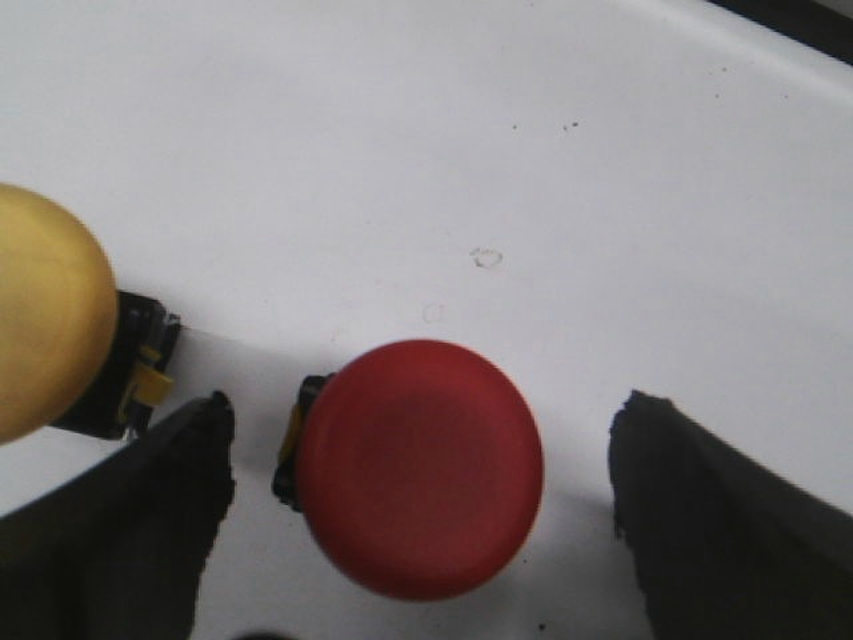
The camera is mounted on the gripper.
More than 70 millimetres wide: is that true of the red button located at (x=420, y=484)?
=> no
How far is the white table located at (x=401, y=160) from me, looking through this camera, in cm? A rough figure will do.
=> Roughly 19 centimetres.
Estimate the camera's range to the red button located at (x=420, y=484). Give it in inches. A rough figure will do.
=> About 4 inches from the camera.
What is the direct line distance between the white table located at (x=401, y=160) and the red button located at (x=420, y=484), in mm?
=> ~116 millimetres
